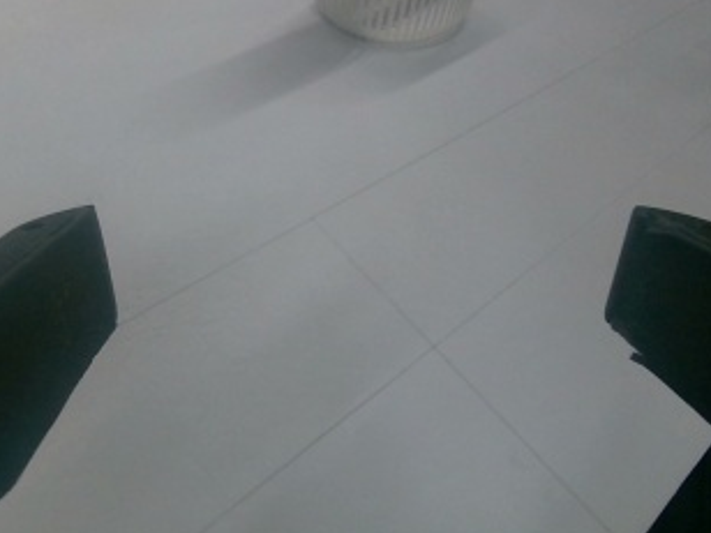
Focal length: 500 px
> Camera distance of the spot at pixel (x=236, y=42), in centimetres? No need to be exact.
35 cm
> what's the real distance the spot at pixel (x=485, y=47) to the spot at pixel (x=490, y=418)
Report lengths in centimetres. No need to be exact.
28 cm
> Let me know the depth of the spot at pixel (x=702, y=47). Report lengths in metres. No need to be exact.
0.42 m
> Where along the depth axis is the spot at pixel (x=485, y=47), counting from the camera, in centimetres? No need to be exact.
38 cm
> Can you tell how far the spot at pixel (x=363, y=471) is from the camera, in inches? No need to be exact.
8 in
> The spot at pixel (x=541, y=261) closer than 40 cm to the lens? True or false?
true
